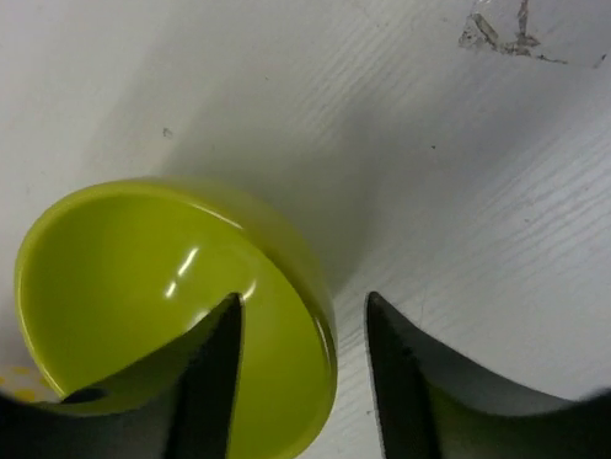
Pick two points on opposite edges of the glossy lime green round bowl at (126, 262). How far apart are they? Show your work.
True size ≈ 10.4 cm
Edges: (27, 235), (336, 380)
Apparent size = √((336 − 27)² + (380 − 235)²) = 341 px
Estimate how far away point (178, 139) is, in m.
0.19
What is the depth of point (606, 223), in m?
0.16
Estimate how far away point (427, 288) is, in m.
0.19
